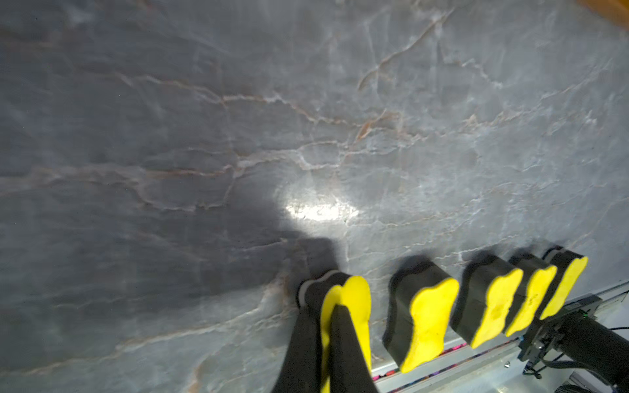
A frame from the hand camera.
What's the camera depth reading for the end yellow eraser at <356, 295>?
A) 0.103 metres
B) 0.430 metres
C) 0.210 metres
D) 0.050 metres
A
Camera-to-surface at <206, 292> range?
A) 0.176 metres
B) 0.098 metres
B
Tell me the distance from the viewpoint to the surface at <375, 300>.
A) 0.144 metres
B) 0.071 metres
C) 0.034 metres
A
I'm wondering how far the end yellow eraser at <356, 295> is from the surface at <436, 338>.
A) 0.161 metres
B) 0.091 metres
B
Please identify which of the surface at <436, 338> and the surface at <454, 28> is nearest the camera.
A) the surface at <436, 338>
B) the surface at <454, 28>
B
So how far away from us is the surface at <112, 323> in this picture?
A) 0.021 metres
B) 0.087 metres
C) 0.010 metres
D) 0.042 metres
B
